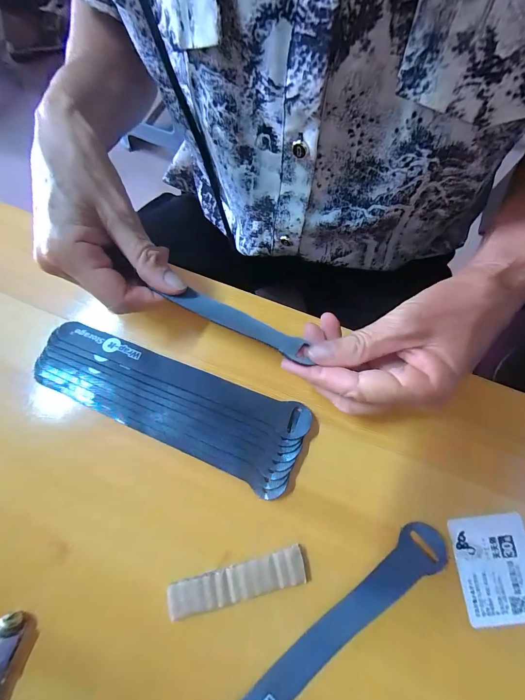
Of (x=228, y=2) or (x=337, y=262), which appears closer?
(x=228, y=2)

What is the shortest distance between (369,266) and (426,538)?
0.749 ft

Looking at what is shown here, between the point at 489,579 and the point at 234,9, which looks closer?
the point at 234,9

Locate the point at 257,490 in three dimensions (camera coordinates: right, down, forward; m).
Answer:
(-0.003, 0.094, 0.203)

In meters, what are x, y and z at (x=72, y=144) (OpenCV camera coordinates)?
(-0.111, -0.120, 0.176)

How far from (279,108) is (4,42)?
1497 millimetres

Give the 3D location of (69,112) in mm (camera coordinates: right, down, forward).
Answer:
(-118, -145, 184)

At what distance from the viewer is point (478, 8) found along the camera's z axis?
0.130 meters

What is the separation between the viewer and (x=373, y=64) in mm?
156

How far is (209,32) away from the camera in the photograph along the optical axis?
0.535ft

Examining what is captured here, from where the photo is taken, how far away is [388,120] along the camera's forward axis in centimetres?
18.1

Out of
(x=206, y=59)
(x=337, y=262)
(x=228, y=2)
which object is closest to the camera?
(x=228, y=2)

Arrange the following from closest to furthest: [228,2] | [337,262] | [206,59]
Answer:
[228,2], [206,59], [337,262]

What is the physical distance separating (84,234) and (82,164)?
40 mm

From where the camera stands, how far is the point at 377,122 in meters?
0.185

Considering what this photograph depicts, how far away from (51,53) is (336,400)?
5.737 ft

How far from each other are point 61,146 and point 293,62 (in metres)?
0.139

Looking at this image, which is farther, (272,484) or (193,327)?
(193,327)

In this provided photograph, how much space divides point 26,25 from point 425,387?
5.785 feet

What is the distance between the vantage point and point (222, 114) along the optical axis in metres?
0.203

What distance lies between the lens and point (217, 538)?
0.209 metres

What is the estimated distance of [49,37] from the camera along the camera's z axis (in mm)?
1149

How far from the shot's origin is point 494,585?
0.192m
